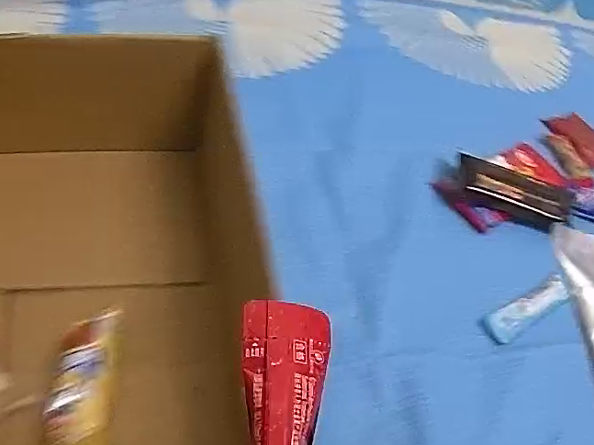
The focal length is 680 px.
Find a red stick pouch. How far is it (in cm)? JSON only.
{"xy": [286, 339], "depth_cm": 16.8}
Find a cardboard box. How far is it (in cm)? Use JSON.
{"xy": [36, 182], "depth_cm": 46.7}
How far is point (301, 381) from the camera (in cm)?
16.3
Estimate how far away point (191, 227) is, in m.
0.464
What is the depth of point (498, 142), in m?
0.627
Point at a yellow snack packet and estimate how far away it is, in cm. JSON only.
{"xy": [77, 409], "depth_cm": 33.9}
